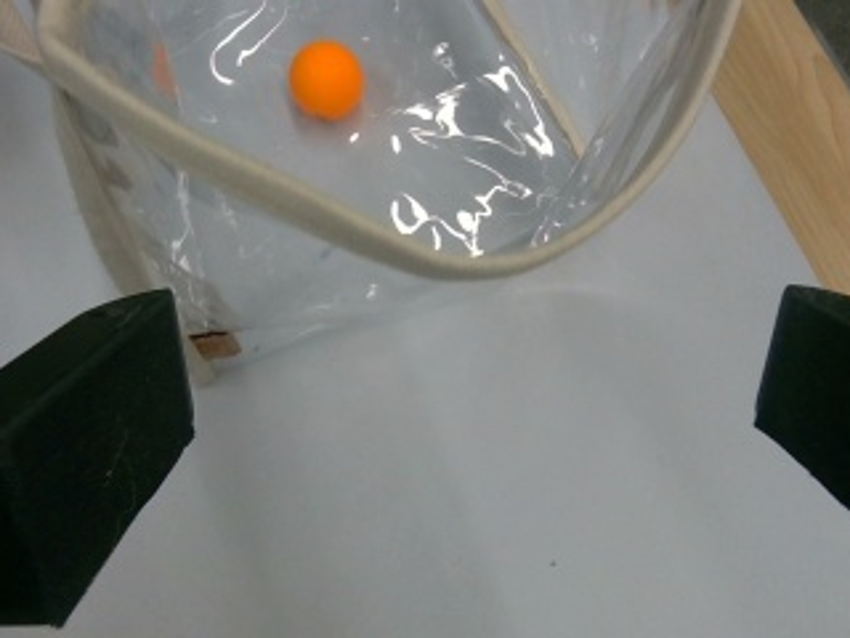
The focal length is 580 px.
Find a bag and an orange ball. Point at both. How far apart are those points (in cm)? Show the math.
Bag: at (529, 160), depth ~ 32.9 cm
Orange ball: at (325, 73), depth ~ 30.6 cm
Gap in the image plane ~ 12.0 cm
Depth gap = 32.9 - 30.6 = 2.3 cm
Straight-line distance = sqrt(gap in the image plane**2 + depth gap**2) = sqrt(12.0**2 + 2.3**2) = 12.2 cm
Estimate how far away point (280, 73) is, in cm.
33.8
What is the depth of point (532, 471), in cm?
29.9
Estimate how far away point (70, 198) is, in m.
0.32
